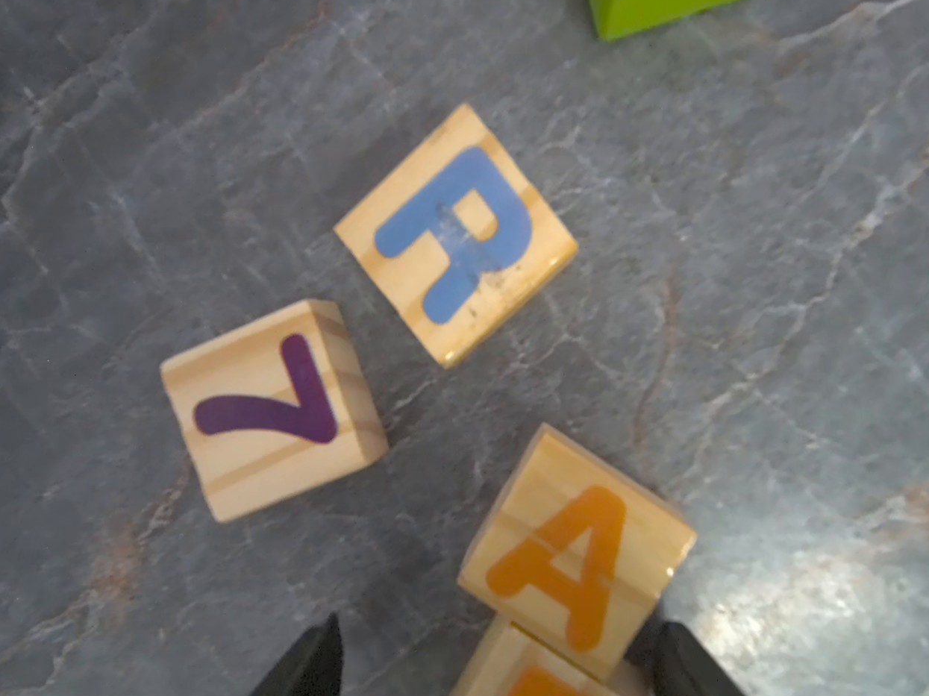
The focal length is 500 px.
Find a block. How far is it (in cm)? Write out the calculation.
Position in the image: (459, 242)
Edges: (396, 169), (518, 308)
Size in pixels = sqrt((518 - 396)^2 + (308 - 169)^2) = 185 px
Actual size: about 3.0 cm
Depth = focal length * actual size / size in pixels = 500 * 3.0 / 185 = 8.1 cm
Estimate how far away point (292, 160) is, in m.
0.098
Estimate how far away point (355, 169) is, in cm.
9.7
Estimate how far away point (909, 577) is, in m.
0.093
